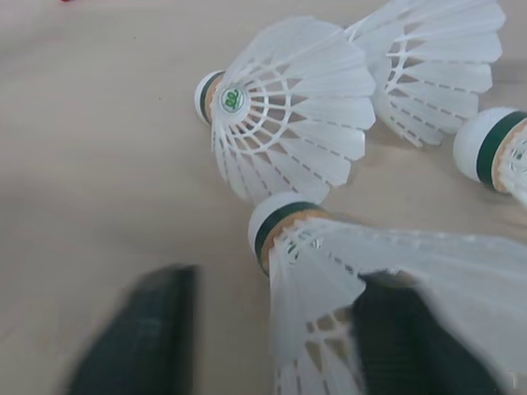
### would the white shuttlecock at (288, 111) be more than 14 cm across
no

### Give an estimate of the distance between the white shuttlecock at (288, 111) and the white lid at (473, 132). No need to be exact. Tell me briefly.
Somewhere around 7 cm.

